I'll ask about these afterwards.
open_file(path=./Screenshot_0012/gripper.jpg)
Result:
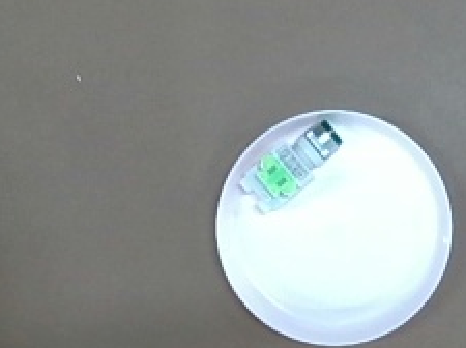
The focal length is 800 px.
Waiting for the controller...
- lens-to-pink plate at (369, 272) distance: 64.4cm
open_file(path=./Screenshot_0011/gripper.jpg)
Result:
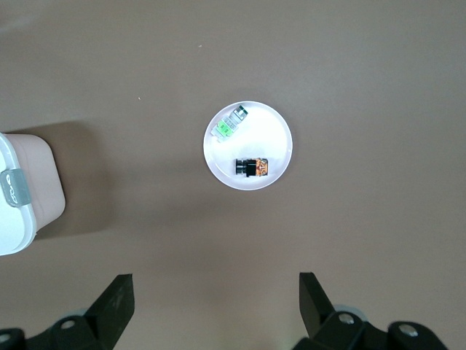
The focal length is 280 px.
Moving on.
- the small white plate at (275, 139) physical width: 18.7cm
